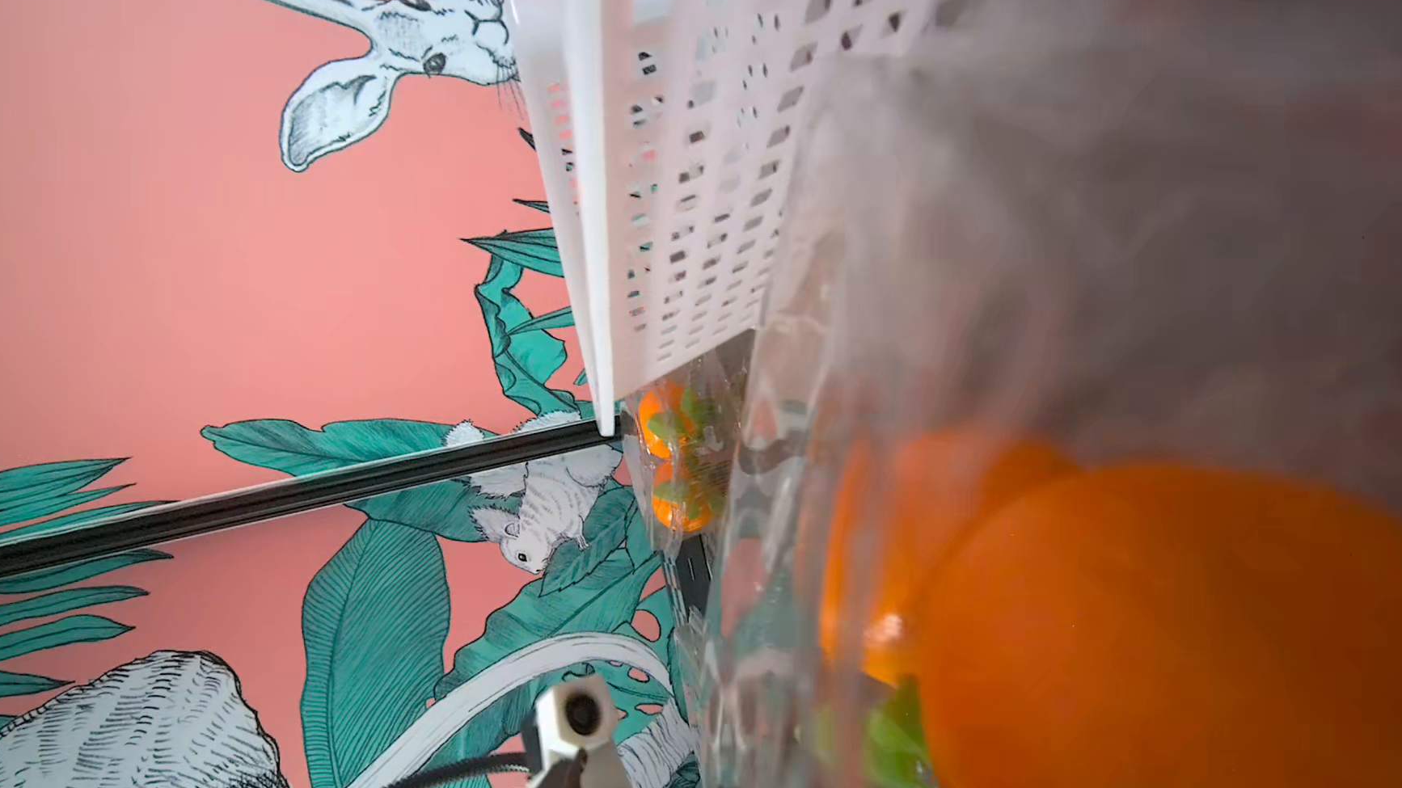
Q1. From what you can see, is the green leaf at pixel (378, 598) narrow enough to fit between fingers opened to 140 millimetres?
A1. no

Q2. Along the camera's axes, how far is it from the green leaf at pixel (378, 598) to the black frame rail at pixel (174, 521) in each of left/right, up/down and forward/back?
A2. left 285 millimetres, up 100 millimetres and back 0 millimetres

